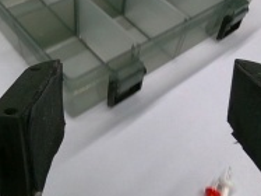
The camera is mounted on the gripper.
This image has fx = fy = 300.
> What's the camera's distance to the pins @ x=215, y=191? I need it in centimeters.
The pins @ x=215, y=191 sits about 17.5 cm away.
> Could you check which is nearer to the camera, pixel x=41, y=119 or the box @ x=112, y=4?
The nearer one is pixel x=41, y=119.
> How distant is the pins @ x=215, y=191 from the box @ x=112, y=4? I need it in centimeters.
About 15.8 cm, straight-line.
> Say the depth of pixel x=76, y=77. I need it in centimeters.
Approximately 16.5 cm.
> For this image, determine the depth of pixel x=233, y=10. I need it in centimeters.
23.6 cm from the camera.
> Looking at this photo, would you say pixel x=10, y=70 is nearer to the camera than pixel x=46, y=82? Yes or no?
no
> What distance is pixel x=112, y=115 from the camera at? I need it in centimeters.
Looks like 20.3 cm.
